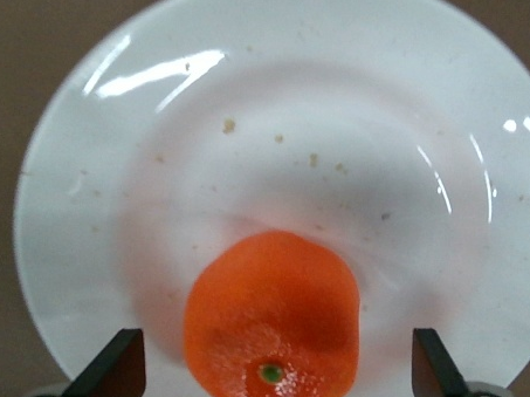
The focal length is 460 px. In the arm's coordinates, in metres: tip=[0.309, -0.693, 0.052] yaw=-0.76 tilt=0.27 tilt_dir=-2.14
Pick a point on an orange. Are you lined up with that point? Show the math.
Orange: at (272, 323)
Where the gripper would land: (279, 338)
Gap right in the image ≈ -0.002 m
Gap up in the image ≈ 0.012 m
Image right, in the arm's axes = (cos(yaw), sin(yaw)) = (cos(-0.76), sin(-0.76)) = (0.725, -0.689)
Image up, in the arm's axes = (-sin(yaw), cos(yaw)) = (0.689, 0.725)
Move = gap right × image right + gap up × image up = -0.002 × (0.725, -0.689) + 0.012 × (0.689, 0.725) = (0.007, 0.010) m
Goal = tip + move = (0.309, -0.693) + (0.007, 0.010) = (0.316, -0.683) m
Length of the move = √(0.007² + 0.010²) = 0.012 m
Lined up (within 0.02 m)? 0.012 < 0.02, so yes
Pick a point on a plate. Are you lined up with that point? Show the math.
Plate: at (304, 91)
Where the gripper would land: (279, 338)
Gap right in the image ≈ 0.013 m
Gap up in the image ≈ 0.081 m
Image right, in the arm's axes = (cos(yaw), sin(yaw)) = (cos(-0.76), sin(-0.76)) = (0.725, -0.689)
Image up, in the arm's axes = (-sin(yaw), cos(yaw)) = (0.689, 0.725)
Move = gap right × image right + gap up × image up = 0.013 × (0.725, -0.689) + 0.081 × (0.689, 0.725) = (0.065, 0.050) m
Goal = tip + move = (0.309, -0.693) + (0.065, 0.050) = (0.374, -0.643) m
Length of the move = √(0.065² + 0.050²) = 0.082 m
Lined up (within 0.02 m)? 0.082 ≥ 0.02, so no
